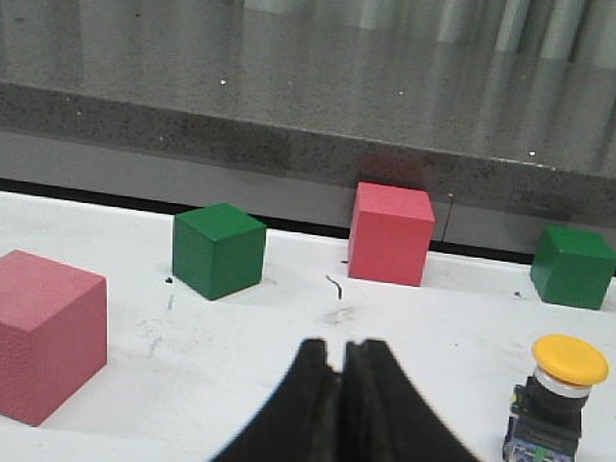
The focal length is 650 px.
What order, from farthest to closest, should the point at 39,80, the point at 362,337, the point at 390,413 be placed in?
the point at 39,80 → the point at 362,337 → the point at 390,413

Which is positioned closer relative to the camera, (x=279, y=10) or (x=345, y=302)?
(x=345, y=302)

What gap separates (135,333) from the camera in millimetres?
426

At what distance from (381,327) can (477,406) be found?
3.68 inches

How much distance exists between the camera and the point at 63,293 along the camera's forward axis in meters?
0.35

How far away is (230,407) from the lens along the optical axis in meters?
0.37

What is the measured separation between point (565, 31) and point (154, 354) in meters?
0.96

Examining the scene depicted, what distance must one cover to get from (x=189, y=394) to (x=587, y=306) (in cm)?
33.1

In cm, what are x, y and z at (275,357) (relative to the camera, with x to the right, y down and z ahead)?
(-2.0, 8.0, 41.9)

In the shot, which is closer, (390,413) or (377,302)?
(390,413)

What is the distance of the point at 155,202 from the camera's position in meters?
0.59

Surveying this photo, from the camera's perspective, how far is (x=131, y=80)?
602mm

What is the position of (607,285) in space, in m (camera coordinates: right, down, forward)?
(0.240, 0.043, 0.514)

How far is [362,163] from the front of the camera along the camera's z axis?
1.823ft

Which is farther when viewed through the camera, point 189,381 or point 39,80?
point 39,80

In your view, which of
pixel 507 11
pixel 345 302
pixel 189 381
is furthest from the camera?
pixel 507 11

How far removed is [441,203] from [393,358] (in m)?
0.47

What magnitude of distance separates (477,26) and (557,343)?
0.91m

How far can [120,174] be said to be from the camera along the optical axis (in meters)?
0.58

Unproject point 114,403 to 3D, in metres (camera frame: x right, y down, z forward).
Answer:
(-0.105, 0.094, 0.365)

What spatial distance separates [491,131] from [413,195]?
13.8 cm

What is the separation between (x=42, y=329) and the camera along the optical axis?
1.072ft

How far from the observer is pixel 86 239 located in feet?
1.73
